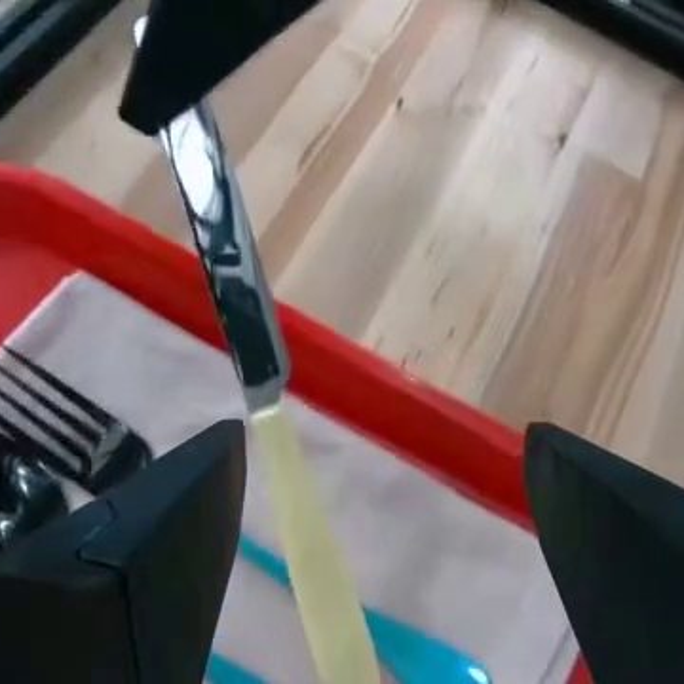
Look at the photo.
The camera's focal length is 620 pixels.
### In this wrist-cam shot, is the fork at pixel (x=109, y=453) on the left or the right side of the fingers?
left

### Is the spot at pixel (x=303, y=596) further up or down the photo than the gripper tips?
down

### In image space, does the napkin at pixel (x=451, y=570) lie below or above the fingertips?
below

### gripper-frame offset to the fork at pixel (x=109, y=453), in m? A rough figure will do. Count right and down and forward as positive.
[-0.09, 0.05, 0.10]

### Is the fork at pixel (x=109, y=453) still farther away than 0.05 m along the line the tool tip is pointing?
yes

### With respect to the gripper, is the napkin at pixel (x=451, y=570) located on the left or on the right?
right

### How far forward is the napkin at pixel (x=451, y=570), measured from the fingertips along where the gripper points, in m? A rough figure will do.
0.09

